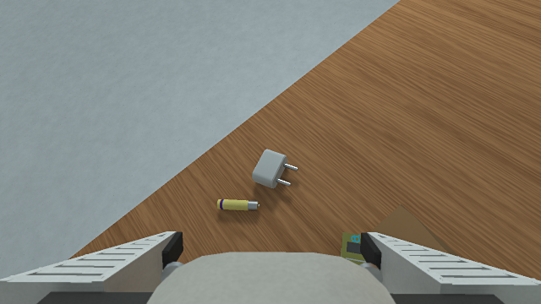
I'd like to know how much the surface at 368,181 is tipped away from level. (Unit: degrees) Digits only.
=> 0
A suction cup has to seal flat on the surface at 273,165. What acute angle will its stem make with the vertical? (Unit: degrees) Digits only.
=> 1
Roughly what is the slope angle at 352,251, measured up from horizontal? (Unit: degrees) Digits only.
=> 0
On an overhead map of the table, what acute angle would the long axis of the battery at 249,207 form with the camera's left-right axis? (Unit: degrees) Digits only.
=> 7
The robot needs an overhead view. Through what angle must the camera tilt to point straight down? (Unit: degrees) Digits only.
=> 31
